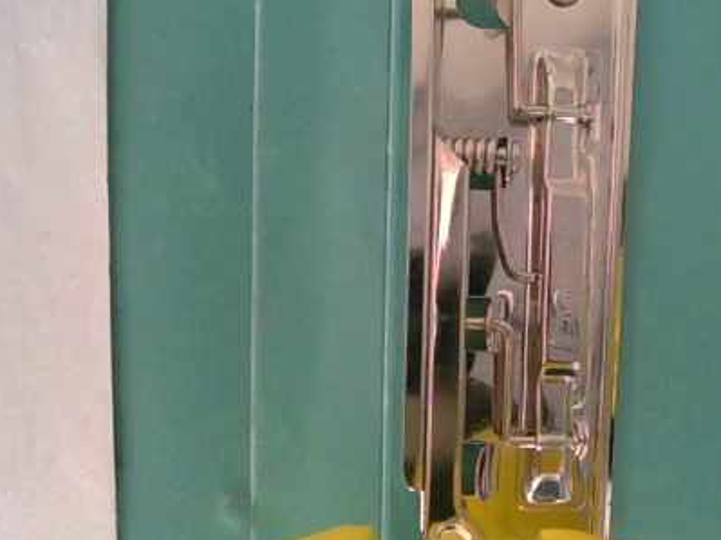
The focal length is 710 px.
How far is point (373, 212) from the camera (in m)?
0.106
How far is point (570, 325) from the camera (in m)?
0.108
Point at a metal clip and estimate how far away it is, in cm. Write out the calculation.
Position in the image: (521, 74)
Edges: (411, 268), (620, 272)
Apparent size = sqrt((620 - 411)^2 + (272 - 268)^2) = 209 px
Physical size: about 3.2 cm
Distance = focal length * physical size / apparent size = 710 * 3.2 / 209 = 10.9 cm
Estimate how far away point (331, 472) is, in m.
0.108
